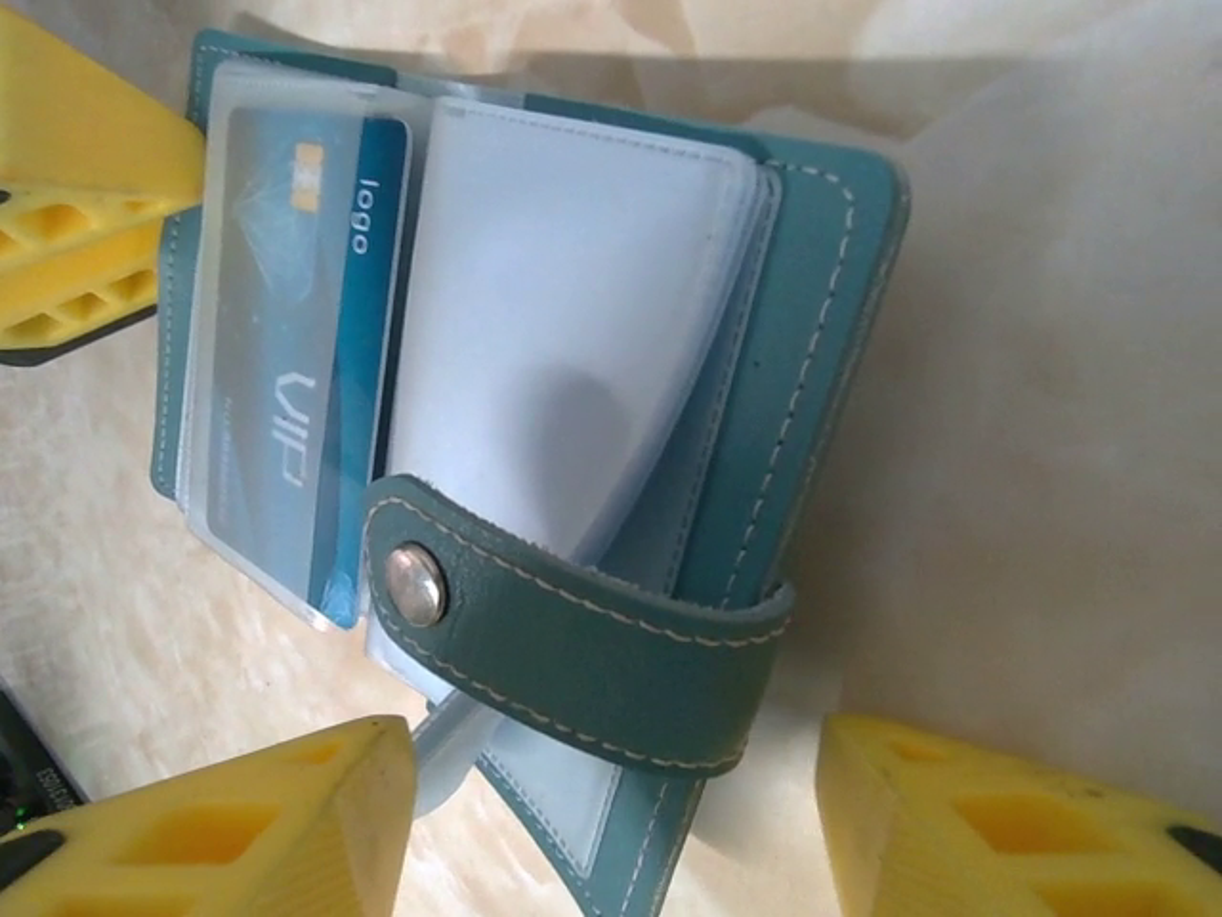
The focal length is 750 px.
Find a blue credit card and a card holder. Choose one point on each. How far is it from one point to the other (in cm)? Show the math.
Blue credit card: pixel (316, 180), depth ≈ 12.6 cm
Card holder: pixel (621, 667), depth ≈ 7.6 cm
Difference in the image plane ≈ 8.6 cm
Depth difference = 12.6 - 7.6 = 5.0 cm
Straight-line distance = √(difference in the image plane² + depth difference²) = √(8.6² + 5.0²) = 9.9 cm
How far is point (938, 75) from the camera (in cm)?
7.9
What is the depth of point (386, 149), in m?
0.116
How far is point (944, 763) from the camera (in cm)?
7.6
